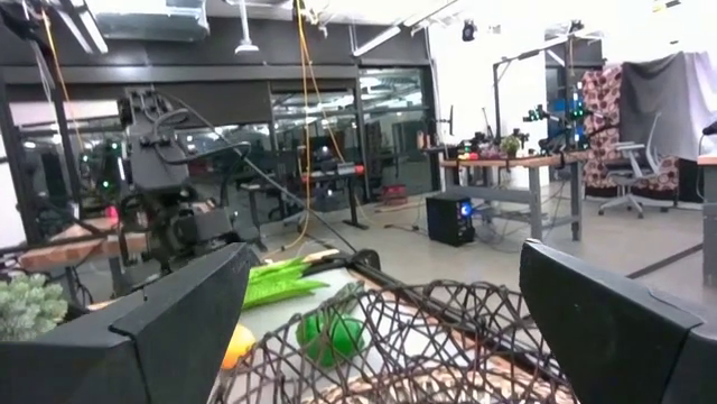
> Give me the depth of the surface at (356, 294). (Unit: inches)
Roughly 15.3 in.
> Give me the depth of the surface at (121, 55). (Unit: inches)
Roughly 145.4 in.
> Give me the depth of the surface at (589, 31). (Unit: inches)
Roughly 178.1 in.
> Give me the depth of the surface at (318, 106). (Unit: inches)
Roughly 184.7 in.
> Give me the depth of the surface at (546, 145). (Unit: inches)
Roughly 135.1 in.
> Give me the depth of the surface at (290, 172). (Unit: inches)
Roughly 173.9 in.
